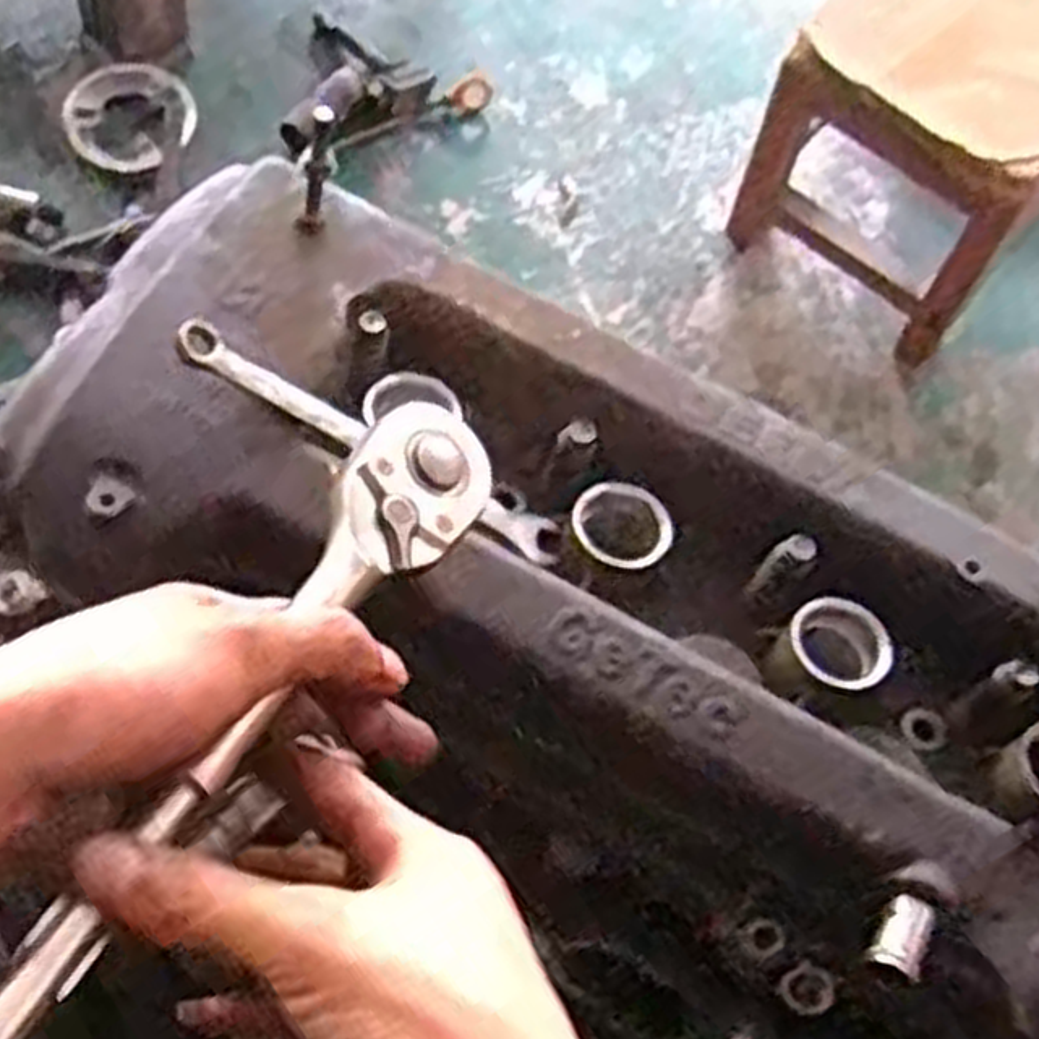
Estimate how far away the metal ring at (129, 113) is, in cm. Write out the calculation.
Endpoints: (59, 119), (198, 119)
Real size ~ 13.3 cm
Size in the image = 198 - 59 = 139 px
Focal length ~ 1280 px
Distance from the camera = focal length * real size / size in the image = 1280 * 13.3 / 139 = 122.5 cm
